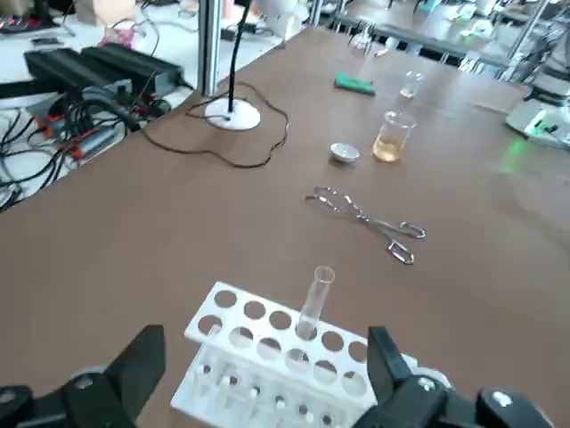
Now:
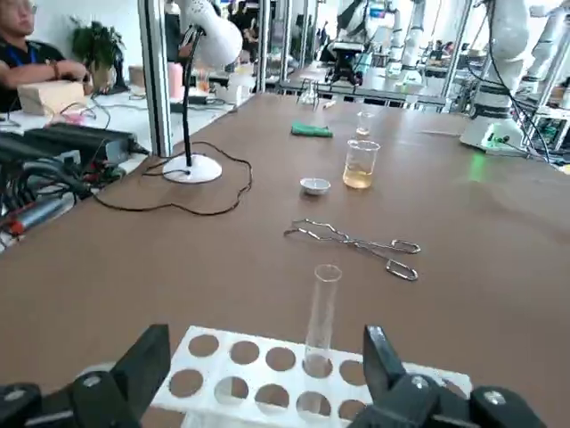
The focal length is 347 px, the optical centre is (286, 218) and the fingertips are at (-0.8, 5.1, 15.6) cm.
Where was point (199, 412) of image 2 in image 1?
[214, 346]
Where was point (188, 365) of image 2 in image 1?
[212, 312]
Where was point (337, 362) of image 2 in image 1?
[322, 331]
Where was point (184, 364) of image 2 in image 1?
[210, 310]
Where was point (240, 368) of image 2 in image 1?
[250, 322]
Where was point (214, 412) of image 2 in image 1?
[225, 349]
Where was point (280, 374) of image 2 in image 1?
[278, 332]
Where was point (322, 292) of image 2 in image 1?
[317, 288]
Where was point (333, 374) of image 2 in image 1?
[316, 339]
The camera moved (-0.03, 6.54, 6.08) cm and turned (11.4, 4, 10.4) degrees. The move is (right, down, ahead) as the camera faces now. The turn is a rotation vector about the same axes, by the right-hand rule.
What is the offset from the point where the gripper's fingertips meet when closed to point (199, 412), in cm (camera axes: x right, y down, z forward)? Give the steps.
Same point in image 1: (214, 346)
Lens distortion: small
Without the rotation = (214, 346) rotated by (-11.4, -4, -10.4) degrees = (213, 450)
Parallax in y = 450 − 412 = 38 px
Pixels from centre = 450 − 218 = 232 px
Depth = (focal length × move down − pixels from centre × move ahead) / parallax = (347 × 6.54 − 232 × 6.08) / 38 = (2269.38 − 1410.56) / 38 = 858.82 / 38 = 22.6 cm
Right of the camera = (x − centre x) × depth / focal length = (199 − 286) × 22.6 / 347 = -5.7 cm
Down from the camera = (y − centre y) × depth / focal length = (412 − 218) × 22.6 / 347 = 12.6 cm
Offset = (right, down, depth) − fingertips = (-5.7, 12.6, 22.6) − (-0.8, 5.1, 15.6) = (-4.9, 7.5, 7.0) cm
Between the fingers? no
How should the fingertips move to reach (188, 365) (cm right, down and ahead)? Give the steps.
Same point in image 1: (212, 312)
Lens distortion: small
Without the rotation = (212, 312) rotated by (-11.4, -4, -10.4) degrees = (206, 409)
Parallax in y = 409 − 365 = 44 px
Pixels from centre = 409 − 218 = 191 px
Depth = (focal length × move down − pixels from centre × move ahead) / parallax = (347 × 6.54 − 191 × 6.08) / 44 = (2269.38 − 1161.28) / 44 = 1108.1 / 44 = 25.2 cm
Right of the camera = (x − centre x) × depth / focal length = (188 − 286) × 25.2 / 347 = -7.1 cm
Down from the camera = (y − centre y) × depth / focal length = (365 − 218) × 25.2 / 347 = 10.7 cm
Offset = (right, down, depth) − fingertips = (-7.1, 10.7, 25.2) − (-0.8, 5.1, 15.6) = (-6.3, 5.6, 9.6) cm
Between the fingers? no
